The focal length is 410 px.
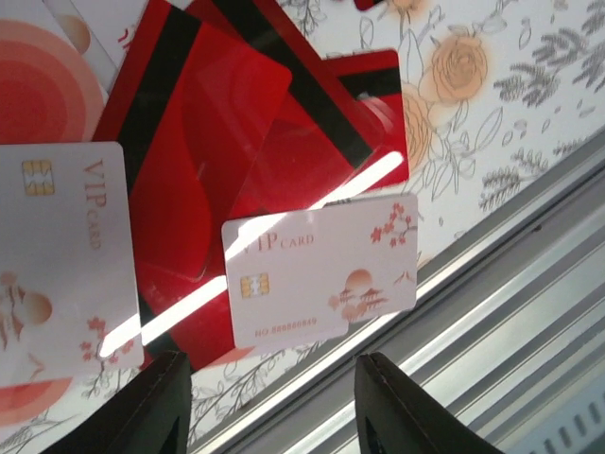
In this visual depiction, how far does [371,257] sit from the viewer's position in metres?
0.179

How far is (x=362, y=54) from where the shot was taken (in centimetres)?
15.9

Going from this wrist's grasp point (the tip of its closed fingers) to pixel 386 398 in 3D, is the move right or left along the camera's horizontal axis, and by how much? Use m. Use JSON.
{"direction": "right", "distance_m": 0.021}

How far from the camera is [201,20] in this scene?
136mm

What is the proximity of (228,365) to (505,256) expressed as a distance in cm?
14.0

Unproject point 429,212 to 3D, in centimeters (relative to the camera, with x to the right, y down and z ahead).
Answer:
(5.6, -0.6, 18.6)

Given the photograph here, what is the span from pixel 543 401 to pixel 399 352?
0.098 metres

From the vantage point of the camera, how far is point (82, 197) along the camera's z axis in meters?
0.134

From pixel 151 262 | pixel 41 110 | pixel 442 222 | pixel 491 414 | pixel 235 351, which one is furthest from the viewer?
pixel 491 414

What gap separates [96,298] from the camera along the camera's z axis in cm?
14.3

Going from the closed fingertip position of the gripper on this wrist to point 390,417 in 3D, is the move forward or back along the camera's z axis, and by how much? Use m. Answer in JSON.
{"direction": "back", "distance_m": 0.021}

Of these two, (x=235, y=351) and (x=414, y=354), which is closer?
(x=235, y=351)

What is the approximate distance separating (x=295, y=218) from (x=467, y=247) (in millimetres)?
87

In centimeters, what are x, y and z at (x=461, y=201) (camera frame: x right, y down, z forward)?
(7.1, -1.1, 19.0)

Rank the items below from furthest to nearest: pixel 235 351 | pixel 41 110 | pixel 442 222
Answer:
1. pixel 442 222
2. pixel 235 351
3. pixel 41 110

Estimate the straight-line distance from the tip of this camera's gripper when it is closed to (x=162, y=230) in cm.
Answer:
7.6

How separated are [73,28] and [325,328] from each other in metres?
0.147

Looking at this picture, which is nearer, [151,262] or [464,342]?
[151,262]

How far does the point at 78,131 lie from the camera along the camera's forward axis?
0.130 m

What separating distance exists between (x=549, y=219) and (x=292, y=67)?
0.484 ft

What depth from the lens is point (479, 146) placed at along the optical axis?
18.7cm

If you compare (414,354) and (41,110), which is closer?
(41,110)

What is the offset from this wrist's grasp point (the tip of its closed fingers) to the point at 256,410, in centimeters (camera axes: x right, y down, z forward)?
(-1.4, 4.7, 8.4)

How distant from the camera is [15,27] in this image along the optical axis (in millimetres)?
118

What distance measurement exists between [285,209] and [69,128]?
3.22 inches

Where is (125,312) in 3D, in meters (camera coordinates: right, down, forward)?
(-0.066, 0.032, 0.148)

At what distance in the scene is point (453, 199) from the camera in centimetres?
18.8
